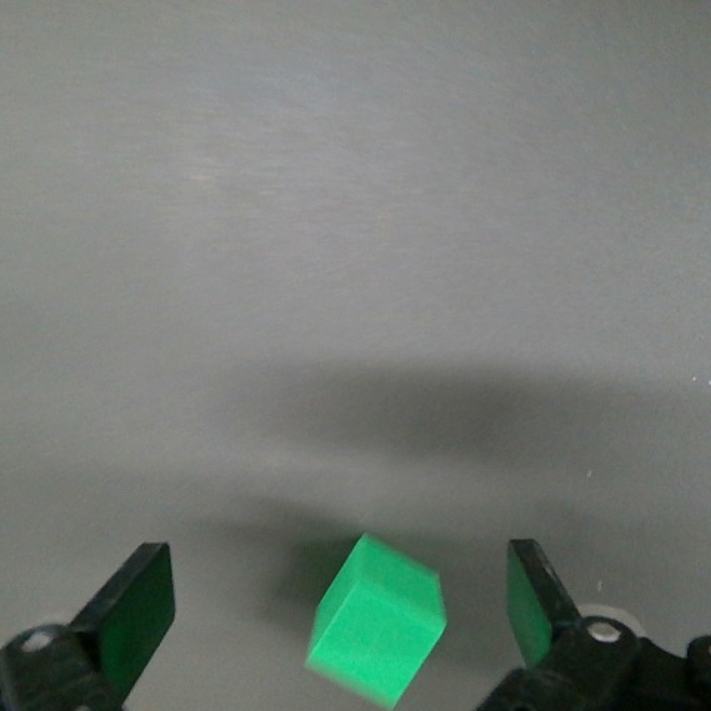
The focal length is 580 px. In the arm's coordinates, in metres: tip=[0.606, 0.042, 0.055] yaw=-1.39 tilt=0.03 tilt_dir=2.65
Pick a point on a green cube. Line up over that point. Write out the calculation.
Green cube: pixel (376, 619)
Spot straight below the gripper: (354, 504)
Error right in the picture ≈ 0.009 m
Error up in the picture ≈ -0.027 m
Picture right, in the arm's axes = (cos(yaw), sin(yaw)) = (cos(-1.39), sin(-1.39)) = (0.180, -0.984)
Picture up, in the arm's axes = (-sin(yaw), cos(yaw)) = (0.984, 0.180)
Move = error right * picture right + error up * picture up = 0.009 * (0.180, -0.984) + (-0.027) * (0.984, 0.180) = (-0.025, -0.014) m
Target = tip + move = (0.606, 0.042) + (-0.025, -0.014) = (0.581, 0.028) m
Distance to move = sqrt((-0.025)^2 + (-0.014)^2) = 0.029 m
Lined up to begin with (within 0.02 m)? 0.029 >= 0.02, so no
